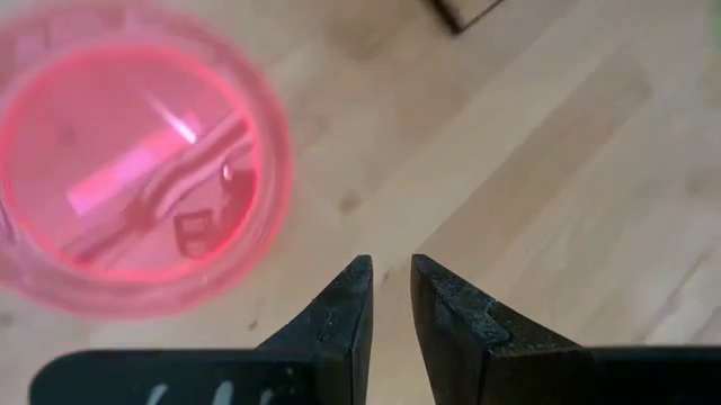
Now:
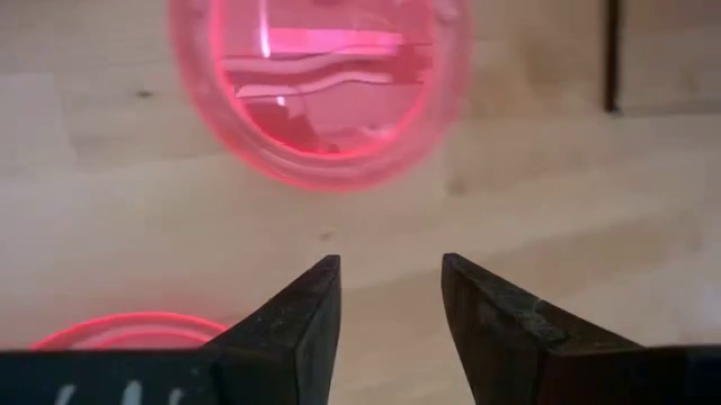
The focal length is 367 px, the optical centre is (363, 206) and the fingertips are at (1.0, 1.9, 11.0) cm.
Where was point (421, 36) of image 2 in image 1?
[220, 108]
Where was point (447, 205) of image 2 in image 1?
[348, 222]
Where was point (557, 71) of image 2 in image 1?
[377, 31]
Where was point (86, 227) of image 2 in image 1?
out of view
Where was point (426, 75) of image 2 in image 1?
[249, 139]
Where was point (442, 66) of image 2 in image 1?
[255, 122]
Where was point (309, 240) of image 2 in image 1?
[241, 335]
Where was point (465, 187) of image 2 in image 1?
[357, 197]
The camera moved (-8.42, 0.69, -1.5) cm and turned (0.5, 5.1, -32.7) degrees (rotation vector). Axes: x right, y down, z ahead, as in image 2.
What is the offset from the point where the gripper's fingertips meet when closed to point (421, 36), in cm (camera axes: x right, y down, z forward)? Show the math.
Match in image 1: (220, 108)
Lens distortion: small
With the camera's turn undone = (220, 108) rotated by (-0.5, -5.1, 32.7) degrees = (262, 36)
Parallax in x = 262 - 421 = -159 px
Pixels from centre = 262 - 363 = -101 px
Depth = (focal length * move right - pixels from centre * move ahead) / parallax = (367 * (-8.42) - (-101) * (-1.5)) / (-159) = (-3090.14 - 151.5) / (-159) = -3241.64 / (-159) = 20.4 cm
Right of the camera = (x - centre x) * depth / focal length = (421 - 363) * 20.4 / 367 = 3.2 cm
Down from the camera = (y - centre y) * depth / focal length = (36 - 206) * 20.4 / 367 = -9.4 cm
From the fingertips = (right, down, depth) - fingertips = (3.2, -9.4, 20.4) - (1.0, 1.9, 11.0) = (2.2, -11.3, 9.4) cm
Would the fingertips close on that exact spot? no
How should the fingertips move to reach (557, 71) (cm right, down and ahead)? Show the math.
Match in image 1: (377, 31)
Lens distortion: small
With the camera's turn undone = (377, 31) rotated by (-0.5, -5.1, 32.7) degrees = (436, 62)
Parallax in x = 436 - 557 = -121 px
Pixels from centre = 436 - 363 = 73 px
Depth = (focal length * move right - pixels from centre * move ahead) / parallax = (367 * (-8.42) - 73 * (-1.5)) / (-121) = (-3090.14 - (-109.5)) / (-121) = -2980.64 / (-121) = 24.6 cm
Right of the camera ≈ 13.2 cm
Down from the camera ≈ -9.2 cm
From the fingertips = (right, down, depth) - fingertips = (13.2, -9.2, 24.6) - (1.0, 1.9, 11.0) = (12.2, -11.1, 13.6) cm
Would the fingertips close on that exact spot? no
